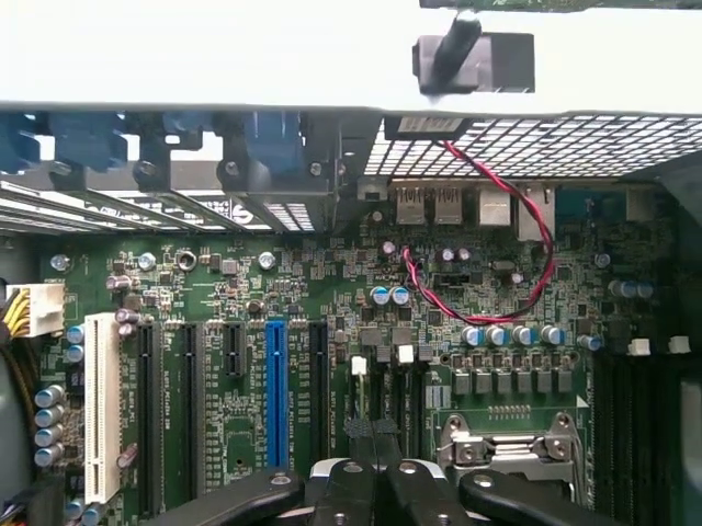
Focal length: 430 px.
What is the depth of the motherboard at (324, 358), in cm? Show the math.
True size ≈ 28.9 cm
Edges: (42, 370), (641, 346)
Size in the image = sqrt((641 - 42)^2 + (370 - 346)^2) = 599 px
Distance = focal length * true size / size in the image = 430 * 28.9 / 599 = 20.7 cm
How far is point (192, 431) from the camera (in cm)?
20.6
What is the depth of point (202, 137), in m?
0.105
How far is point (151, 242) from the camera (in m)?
0.212
